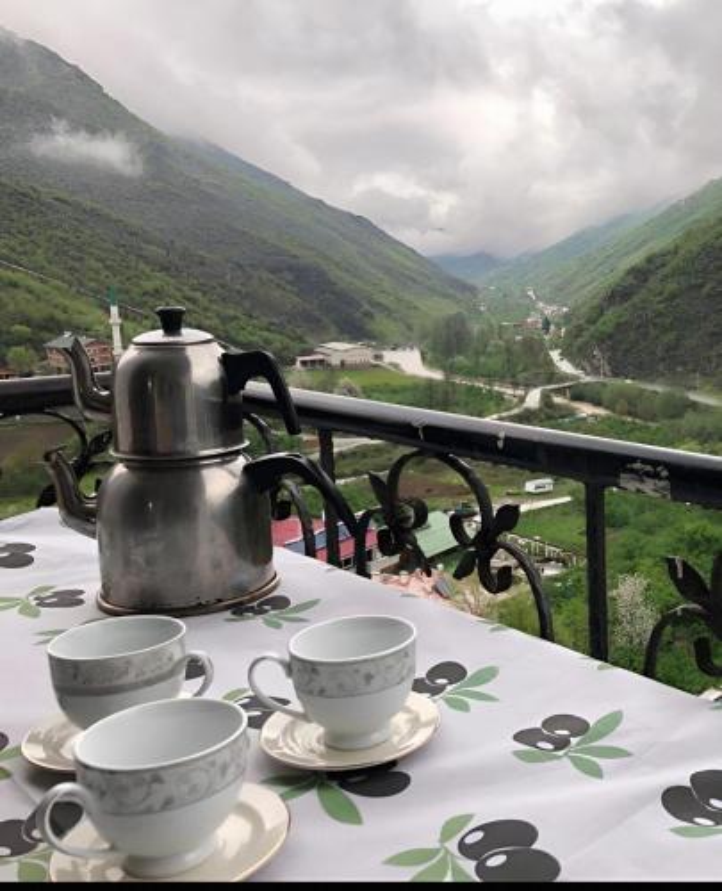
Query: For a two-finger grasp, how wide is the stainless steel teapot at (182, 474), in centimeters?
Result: Around 26.3 centimeters.
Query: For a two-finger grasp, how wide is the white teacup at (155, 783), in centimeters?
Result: Around 10.0 centimeters.
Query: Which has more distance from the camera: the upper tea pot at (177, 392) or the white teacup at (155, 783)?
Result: The upper tea pot.
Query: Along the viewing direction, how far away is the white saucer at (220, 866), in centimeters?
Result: Around 81.5 centimeters.
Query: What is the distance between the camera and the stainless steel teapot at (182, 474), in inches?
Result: Around 46.2 inches.
